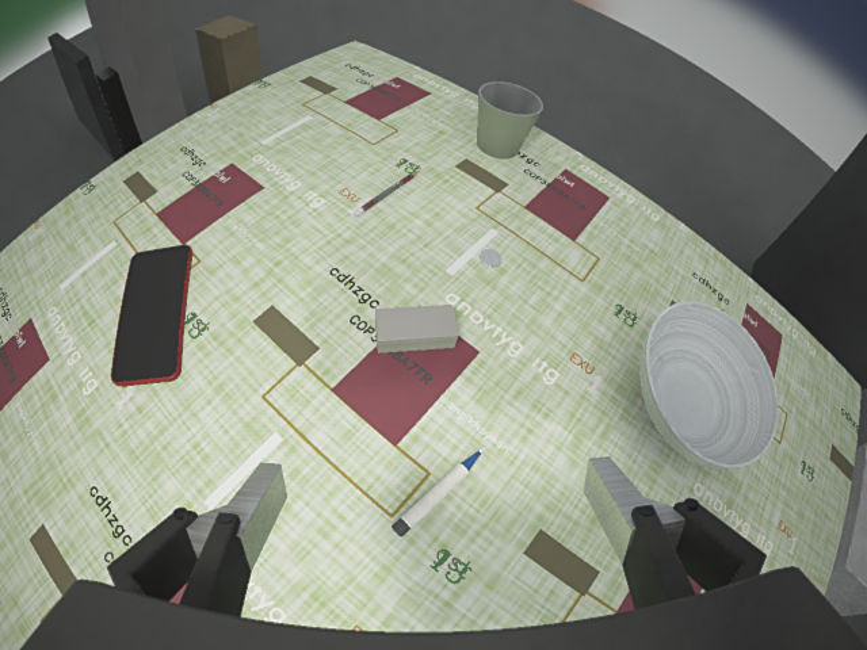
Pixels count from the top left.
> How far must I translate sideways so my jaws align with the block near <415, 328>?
Left: 1.5 centimetres.
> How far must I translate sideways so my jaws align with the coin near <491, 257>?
Right: 6.2 centimetres.
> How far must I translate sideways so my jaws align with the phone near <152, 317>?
Left: 26.8 centimetres.
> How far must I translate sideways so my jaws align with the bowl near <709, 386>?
Right: 29.8 centimetres.
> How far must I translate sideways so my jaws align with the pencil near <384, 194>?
Left: 5.4 centimetres.
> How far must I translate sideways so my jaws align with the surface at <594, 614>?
Right: 13.1 centimetres.
